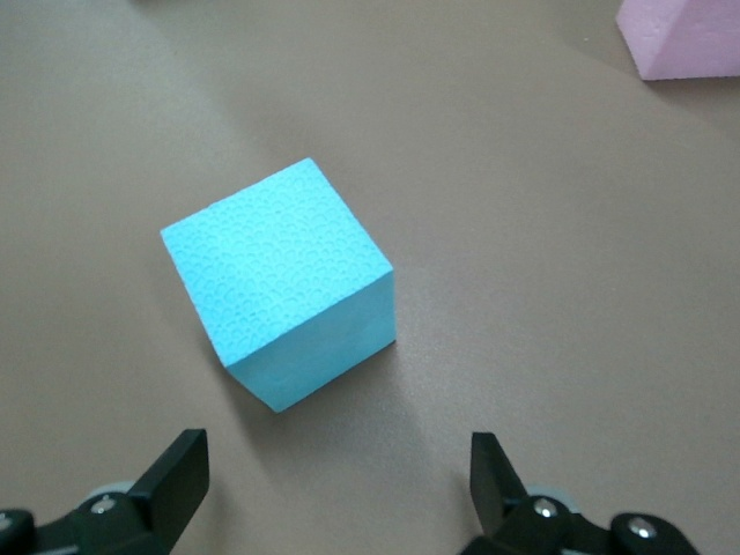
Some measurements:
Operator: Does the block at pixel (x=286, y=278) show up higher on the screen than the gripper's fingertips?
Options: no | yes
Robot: yes
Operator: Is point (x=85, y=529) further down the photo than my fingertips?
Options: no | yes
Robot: yes
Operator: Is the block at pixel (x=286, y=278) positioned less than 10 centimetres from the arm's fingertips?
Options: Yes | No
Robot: Yes
